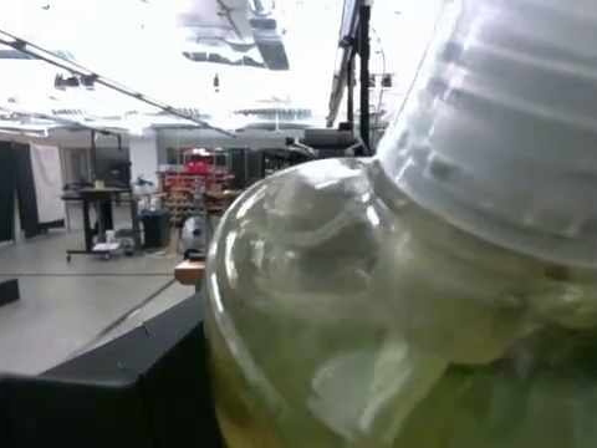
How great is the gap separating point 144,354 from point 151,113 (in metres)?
5.025

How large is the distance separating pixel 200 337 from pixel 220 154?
4.731 metres

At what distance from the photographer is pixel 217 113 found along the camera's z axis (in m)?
4.558

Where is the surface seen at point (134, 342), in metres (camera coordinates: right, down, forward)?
(-0.027, 0.020, 0.070)

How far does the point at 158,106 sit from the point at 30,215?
184.8cm

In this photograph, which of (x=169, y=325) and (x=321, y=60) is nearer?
(x=169, y=325)

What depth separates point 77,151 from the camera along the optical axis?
4848 millimetres

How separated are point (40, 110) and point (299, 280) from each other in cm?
538.7

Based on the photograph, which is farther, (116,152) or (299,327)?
(116,152)

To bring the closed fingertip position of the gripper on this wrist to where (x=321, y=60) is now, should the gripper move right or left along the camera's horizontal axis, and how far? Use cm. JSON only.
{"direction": "right", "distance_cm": 23.0}

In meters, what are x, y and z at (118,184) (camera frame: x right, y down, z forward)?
(-2.030, -0.444, 4.795)

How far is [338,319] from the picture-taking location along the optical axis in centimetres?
6.9

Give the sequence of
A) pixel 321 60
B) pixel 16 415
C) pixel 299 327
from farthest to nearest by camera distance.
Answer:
1. pixel 321 60
2. pixel 299 327
3. pixel 16 415

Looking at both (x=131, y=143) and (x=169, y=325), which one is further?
(x=131, y=143)

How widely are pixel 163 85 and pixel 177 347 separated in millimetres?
4939

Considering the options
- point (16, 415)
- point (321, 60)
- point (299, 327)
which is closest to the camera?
point (16, 415)

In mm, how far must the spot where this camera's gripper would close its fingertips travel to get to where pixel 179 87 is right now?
4873

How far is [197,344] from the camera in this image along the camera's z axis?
0.246 feet

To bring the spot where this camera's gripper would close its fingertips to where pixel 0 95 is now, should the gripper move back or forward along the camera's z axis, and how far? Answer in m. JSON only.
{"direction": "forward", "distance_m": 4.343}

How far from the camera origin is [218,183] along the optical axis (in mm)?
4637

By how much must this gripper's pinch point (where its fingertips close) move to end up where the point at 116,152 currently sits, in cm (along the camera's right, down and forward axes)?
(-208.9, -83.6, 471.2)

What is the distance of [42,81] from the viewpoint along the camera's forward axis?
175.85 inches

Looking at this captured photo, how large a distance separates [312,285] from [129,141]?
518.2cm

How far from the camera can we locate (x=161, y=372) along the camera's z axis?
0.064 m

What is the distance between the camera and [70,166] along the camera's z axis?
485.0 centimetres

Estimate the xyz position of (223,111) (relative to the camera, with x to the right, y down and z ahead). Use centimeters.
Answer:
(-81.5, -123.7, 454.1)

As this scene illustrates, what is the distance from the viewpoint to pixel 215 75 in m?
4.495
